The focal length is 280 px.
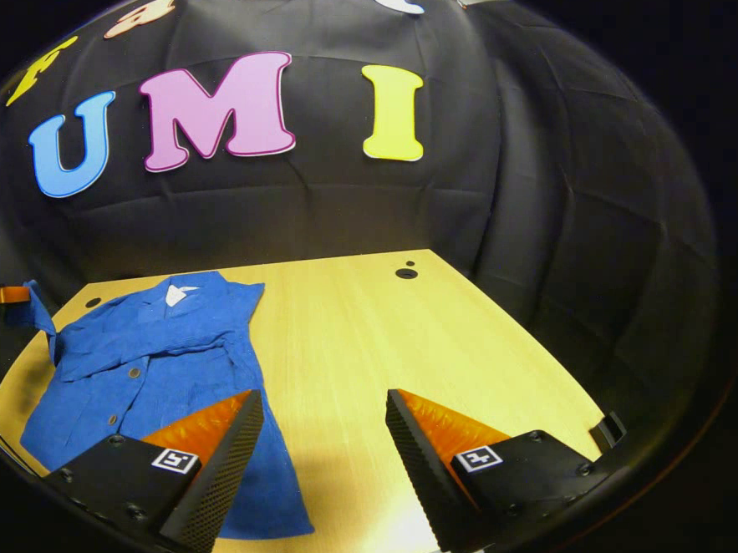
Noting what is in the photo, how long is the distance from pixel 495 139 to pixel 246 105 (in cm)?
65.7

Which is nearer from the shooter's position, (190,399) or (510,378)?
(190,399)

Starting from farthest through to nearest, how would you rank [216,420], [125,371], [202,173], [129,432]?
[202,173] → [125,371] → [129,432] → [216,420]

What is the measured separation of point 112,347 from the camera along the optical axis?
0.979 feet

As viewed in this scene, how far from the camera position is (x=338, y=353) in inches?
15.70

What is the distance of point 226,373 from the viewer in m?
0.323

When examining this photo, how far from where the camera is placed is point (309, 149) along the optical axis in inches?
20.65

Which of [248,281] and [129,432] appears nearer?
[129,432]

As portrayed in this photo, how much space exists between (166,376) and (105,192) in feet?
1.814

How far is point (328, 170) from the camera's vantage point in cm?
57.0

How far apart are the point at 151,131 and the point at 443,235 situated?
83.3cm

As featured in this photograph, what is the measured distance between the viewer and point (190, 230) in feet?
1.804

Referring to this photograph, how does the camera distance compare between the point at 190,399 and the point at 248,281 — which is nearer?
the point at 190,399

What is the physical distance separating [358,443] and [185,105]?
2.440 feet

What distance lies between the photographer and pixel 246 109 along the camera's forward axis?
1.373ft

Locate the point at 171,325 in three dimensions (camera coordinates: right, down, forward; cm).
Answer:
(-36.6, 10.6, 39.7)

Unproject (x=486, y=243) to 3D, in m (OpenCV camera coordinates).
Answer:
(0.377, -0.116, 0.786)

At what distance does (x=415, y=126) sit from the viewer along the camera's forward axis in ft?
1.815

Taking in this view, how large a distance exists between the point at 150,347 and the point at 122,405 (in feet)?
0.462

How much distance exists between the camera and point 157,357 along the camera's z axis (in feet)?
1.055

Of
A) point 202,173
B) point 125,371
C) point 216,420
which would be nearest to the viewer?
point 216,420

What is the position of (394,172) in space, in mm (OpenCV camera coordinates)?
(74, -288, 616)

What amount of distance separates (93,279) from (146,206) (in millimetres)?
386
